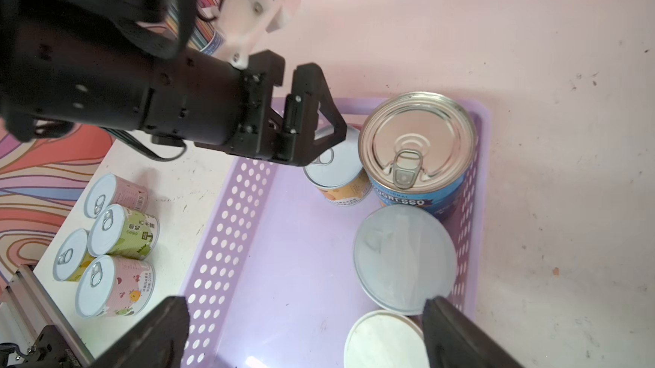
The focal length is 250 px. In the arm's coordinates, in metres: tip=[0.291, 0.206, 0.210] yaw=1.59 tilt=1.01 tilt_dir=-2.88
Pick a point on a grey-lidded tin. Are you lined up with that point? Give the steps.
Grey-lidded tin: at (404, 260)
Going straight down, the gripper lands at: (367, 315)
Gap right in the picture: about 0.035 m
Gap up in the picture: about 0.034 m
Picture right, in the arm's axes = (cos(yaw), sin(yaw)) = (cos(1.59), sin(1.59)) = (-0.019, 1.000)
Picture up, in the arm's axes = (-sin(yaw), cos(yaw)) = (-1.000, -0.019)
Move = gap right * picture right + gap up * picture up = 0.035 * (-0.019, 1.000) + 0.034 * (-1.000, -0.019) = (-0.035, 0.034) m
Target = tip + move = (0.291, 0.206) + (-0.035, 0.034) = (0.256, 0.240) m
Length of the move = sqrt((-0.035)^2 + 0.034^2) = 0.049 m
Lined up (within 0.02 m)? 0.049 >= 0.02, so no
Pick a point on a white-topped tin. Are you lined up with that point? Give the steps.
White-topped tin: at (384, 349)
Going straight down, the gripper lands at: (367, 315)
Gap right in the picture: about 0.011 m
Gap up in the picture: about -0.021 m
Picture right, in the arm's axes = (cos(yaw), sin(yaw)) = (cos(1.59), sin(1.59)) = (-0.019, 1.000)
Picture up, in the arm's axes = (-sin(yaw), cos(yaw)) = (-1.000, -0.019)
Move = gap right * picture right + gap up * picture up = 0.011 * (-0.019, 1.000) + (-0.021) * (-1.000, -0.019) = (0.021, 0.011) m
Target = tip + move = (0.291, 0.206) + (0.021, 0.011) = (0.312, 0.217) m
Length of the move = sqrt(0.021^2 + 0.011^2) = 0.024 m
Lined up (within 0.02 m)? 0.024 >= 0.02, so no
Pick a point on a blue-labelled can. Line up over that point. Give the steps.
Blue-labelled can: at (417, 146)
Going straight down, the gripper lands at: (367, 315)
Gap right in the picture: about 0.057 m
Gap up in the picture: about 0.111 m
Picture right, in the arm's axes = (cos(yaw), sin(yaw)) = (cos(1.59), sin(1.59)) = (-0.019, 1.000)
Picture up, in the arm's axes = (-sin(yaw), cos(yaw)) = (-1.000, -0.019)
Move = gap right * picture right + gap up * picture up = 0.057 * (-0.019, 1.000) + 0.111 * (-1.000, -0.019) = (-0.112, 0.055) m
Target = tip + move = (0.291, 0.206) + (-0.112, 0.055) = (0.179, 0.261) m
Length of the move = sqrt((-0.112)^2 + 0.055^2) = 0.125 m
Lined up to begin with (within 0.02 m)? 0.125 >= 0.02, so no
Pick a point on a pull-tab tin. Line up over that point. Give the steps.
Pull-tab tin: at (335, 174)
Going straight down, the gripper lands at: (367, 315)
Gap right in the picture: about -0.023 m
Gap up in the picture: about 0.125 m
Picture right, in the arm's axes = (cos(yaw), sin(yaw)) = (cos(1.59), sin(1.59)) = (-0.019, 1.000)
Picture up, in the arm's axes = (-sin(yaw), cos(yaw)) = (-1.000, -0.019)
Move = gap right * picture right + gap up * picture up = -0.023 * (-0.019, 1.000) + 0.125 * (-1.000, -0.019) = (-0.125, -0.025) m
Target = tip + move = (0.291, 0.206) + (-0.125, -0.025) = (0.166, 0.181) m
Length of the move = sqrt((-0.125)^2 + (-0.025)^2) = 0.127 m
Lined up to begin with (within 0.02 m)? 0.127 >= 0.02, so no
